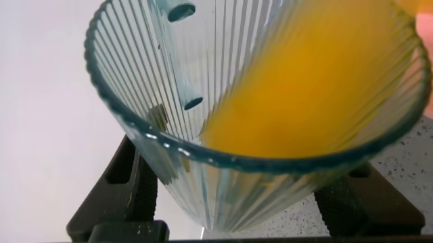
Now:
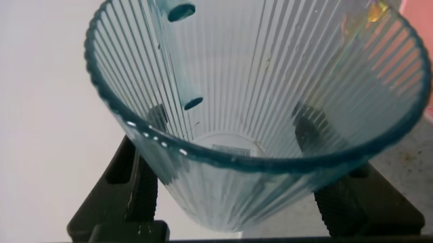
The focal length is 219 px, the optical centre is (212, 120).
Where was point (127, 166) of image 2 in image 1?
on the gripper
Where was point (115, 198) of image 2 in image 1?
on the gripper
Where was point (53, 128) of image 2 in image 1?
out of view
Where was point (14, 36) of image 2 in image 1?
out of view
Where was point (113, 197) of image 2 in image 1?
on the gripper
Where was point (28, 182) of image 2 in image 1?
out of view
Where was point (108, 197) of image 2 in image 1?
on the gripper
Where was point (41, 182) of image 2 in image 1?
out of view
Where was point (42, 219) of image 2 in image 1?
out of view
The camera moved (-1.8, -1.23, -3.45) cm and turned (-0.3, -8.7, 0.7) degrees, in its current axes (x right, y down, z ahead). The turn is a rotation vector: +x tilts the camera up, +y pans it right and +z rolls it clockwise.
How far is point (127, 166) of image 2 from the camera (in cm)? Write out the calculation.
Match in image 1: it moves with the camera, so can't triangulate
Depth ≈ 8.0 cm
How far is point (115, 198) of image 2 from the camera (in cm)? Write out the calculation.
Match in image 1: it moves with the camera, so can't triangulate
Depth ≈ 6.7 cm
